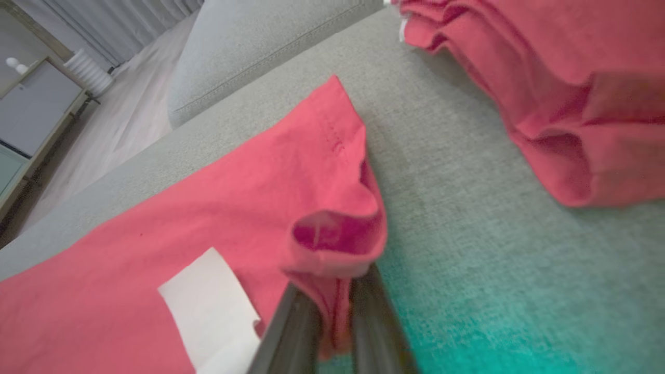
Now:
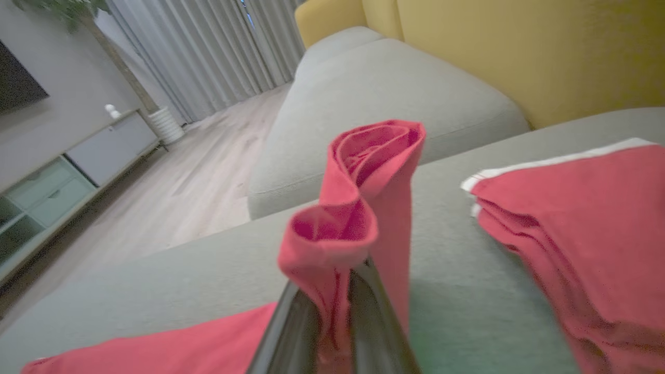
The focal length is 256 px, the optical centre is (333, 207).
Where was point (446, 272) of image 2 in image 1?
[365, 116]
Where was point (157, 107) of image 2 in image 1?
[71, 52]
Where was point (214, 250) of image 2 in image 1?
[115, 172]
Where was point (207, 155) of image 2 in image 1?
[142, 97]
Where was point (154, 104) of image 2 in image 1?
[66, 49]
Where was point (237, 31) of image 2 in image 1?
out of view
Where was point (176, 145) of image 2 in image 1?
[107, 94]
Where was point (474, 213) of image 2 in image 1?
[401, 35]
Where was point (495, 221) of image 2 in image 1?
[423, 22]
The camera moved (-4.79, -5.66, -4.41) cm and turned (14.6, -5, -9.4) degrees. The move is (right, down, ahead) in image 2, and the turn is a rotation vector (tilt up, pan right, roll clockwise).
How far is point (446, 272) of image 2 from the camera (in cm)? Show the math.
Same point in image 1: (365, 116)
Lens distortion: small
Without the rotation = (365, 116) rotated by (-14.6, 5, 9.4) degrees = (395, 192)
Disparity in y = 192 - 272 = -80 px
Pixels from centre = 192 - 207 = -15 px
Depth = (focal length * move down - pixels from centre * move ahead) / disparity = (256 * (-5.66) - (-15) * (-4.41)) / (-80) = (-1448.96 - 66.15) / (-80) = -1515.11 / (-80) = 18.9 cm
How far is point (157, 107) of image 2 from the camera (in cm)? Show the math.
Same point in image 1: (71, 52)
Lens distortion: too large to triangulate
Depth ~ 284.2 cm
